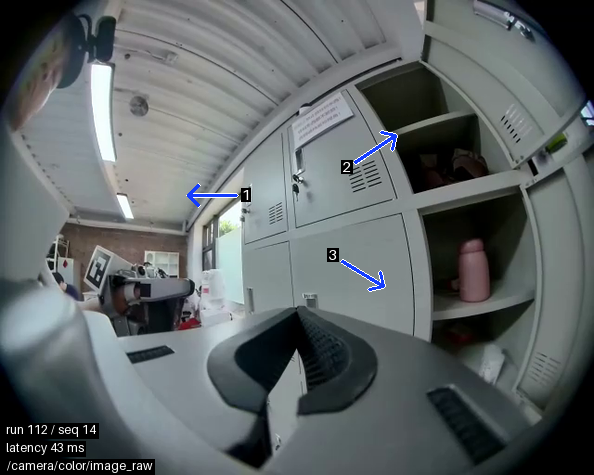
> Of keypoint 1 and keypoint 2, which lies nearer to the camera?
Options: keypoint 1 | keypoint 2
keypoint 2
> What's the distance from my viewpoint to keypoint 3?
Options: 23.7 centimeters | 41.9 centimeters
23.7 centimeters
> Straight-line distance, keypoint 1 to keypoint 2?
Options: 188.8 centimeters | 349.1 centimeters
349.1 centimeters
